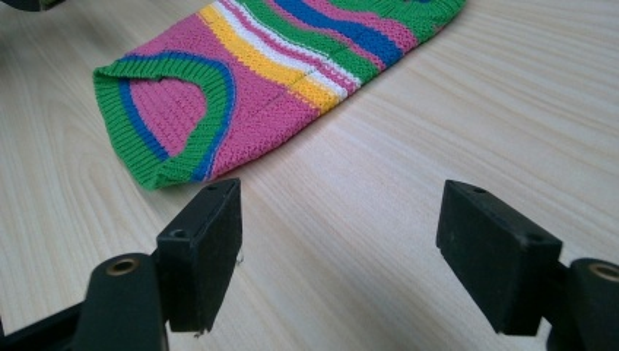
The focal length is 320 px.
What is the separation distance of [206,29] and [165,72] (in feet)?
0.157

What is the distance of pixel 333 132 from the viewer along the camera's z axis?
175 millimetres

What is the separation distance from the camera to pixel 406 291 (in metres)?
0.126

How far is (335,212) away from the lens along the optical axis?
5.91 inches

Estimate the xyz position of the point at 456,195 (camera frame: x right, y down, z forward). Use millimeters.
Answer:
(41, 6, 87)

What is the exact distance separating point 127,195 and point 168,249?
0.455 ft

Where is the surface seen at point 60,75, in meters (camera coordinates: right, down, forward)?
(-0.210, -0.084, 0.266)

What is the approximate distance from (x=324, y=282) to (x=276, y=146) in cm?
7.8

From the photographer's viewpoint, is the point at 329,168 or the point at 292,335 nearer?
the point at 292,335

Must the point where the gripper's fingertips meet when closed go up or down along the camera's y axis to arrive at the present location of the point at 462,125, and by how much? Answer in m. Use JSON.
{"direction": "up", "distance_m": 0.032}

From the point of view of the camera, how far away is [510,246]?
2.61 inches

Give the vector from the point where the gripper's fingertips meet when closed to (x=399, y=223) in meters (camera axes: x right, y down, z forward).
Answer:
(0.031, 0.015, 0.029)

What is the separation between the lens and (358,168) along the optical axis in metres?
0.160

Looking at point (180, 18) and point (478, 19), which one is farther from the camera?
point (180, 18)

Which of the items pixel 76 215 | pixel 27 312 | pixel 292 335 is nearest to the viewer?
pixel 292 335

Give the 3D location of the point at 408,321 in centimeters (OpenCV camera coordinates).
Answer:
(3.8, 5.6, 12.1)

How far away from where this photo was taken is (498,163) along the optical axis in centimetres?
14.6

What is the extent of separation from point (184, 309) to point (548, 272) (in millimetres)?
75

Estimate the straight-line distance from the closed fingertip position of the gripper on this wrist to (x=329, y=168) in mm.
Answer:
52

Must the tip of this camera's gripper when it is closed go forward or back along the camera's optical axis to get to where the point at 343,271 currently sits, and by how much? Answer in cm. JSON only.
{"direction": "forward", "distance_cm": 2.3}

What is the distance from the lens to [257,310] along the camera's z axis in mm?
134

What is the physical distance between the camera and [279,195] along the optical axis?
0.530 feet

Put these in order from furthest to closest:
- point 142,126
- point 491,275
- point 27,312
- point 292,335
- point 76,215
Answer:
1. point 142,126
2. point 76,215
3. point 27,312
4. point 292,335
5. point 491,275

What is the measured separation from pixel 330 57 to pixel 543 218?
0.459 ft

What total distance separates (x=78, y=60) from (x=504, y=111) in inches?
12.84

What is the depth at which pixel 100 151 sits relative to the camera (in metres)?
0.206
